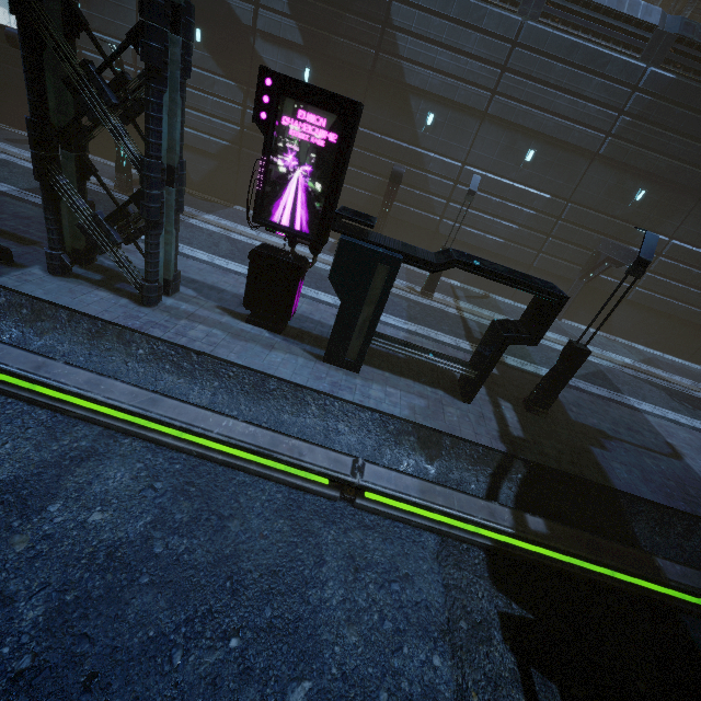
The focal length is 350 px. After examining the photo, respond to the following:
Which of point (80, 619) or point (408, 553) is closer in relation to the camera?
point (80, 619)

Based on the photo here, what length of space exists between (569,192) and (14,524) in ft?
79.4

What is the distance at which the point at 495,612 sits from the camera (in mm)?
6570

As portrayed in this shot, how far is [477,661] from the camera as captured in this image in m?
5.82

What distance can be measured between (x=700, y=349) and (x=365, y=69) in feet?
84.0

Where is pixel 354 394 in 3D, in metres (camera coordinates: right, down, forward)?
(0.10, 1.14, 9.02)

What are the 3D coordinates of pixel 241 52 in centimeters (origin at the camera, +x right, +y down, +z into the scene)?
(-549, -1502, 1764)

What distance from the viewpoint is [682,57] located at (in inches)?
623

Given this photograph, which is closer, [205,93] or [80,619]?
[80,619]

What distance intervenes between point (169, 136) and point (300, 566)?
9657 mm

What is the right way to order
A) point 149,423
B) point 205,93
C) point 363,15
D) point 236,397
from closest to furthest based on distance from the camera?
1. point 149,423
2. point 236,397
3. point 363,15
4. point 205,93

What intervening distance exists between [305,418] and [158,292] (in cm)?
535

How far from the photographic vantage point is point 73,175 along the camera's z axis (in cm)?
891

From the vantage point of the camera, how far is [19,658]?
4348 mm

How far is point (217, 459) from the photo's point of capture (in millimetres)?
7367

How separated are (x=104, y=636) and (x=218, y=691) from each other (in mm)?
1707

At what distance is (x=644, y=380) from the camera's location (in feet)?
54.8

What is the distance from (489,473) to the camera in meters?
8.90

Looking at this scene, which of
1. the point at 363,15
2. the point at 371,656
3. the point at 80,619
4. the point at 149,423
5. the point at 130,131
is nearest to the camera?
the point at 80,619

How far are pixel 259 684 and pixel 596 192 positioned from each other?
2366cm

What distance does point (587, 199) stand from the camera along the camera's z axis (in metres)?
18.8

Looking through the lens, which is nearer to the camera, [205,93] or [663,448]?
[663,448]

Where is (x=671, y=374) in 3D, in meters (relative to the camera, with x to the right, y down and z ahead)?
(17.37, 1.27, 18.94)
